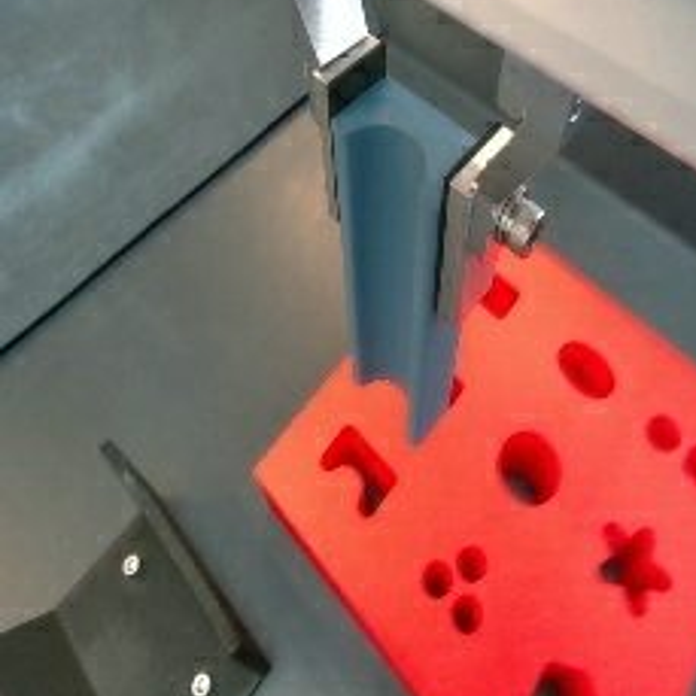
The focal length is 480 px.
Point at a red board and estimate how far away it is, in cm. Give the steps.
Position in the image: (582, 512)
Opposite edges: (400, 676), (667, 345)
Size in the image = √((667 - 400)² + (676 - 345)²) = 425 px
Physical size ≈ 23.0 cm
Distance from the camera = focal length · physical size / size in the image = 480 · 23.0 / 425 = 26.0 cm
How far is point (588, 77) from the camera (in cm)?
7.1
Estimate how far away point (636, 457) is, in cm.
28.0
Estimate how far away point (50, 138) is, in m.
0.393
